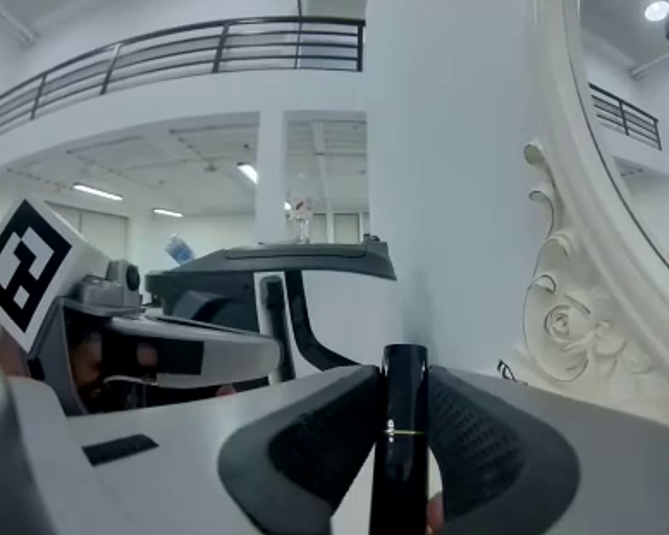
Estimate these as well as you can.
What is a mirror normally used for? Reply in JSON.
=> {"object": "mirror", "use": "seeing one's reflection"}
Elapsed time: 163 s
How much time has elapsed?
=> 163 s
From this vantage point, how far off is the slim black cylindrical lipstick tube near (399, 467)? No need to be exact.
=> The depth is 0.1 m.
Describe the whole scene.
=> A gripper with two dark, padded fingers holds a slim, glossy black tube upright in front of a pale surface. An ornate cream-framed mirror stands on the right, and another gripper-like device with a black-and-white marker is on the left. Behind them is a bright white room with a railed upper level and ceiling lights.
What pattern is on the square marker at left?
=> Black-and-white blocky pattern
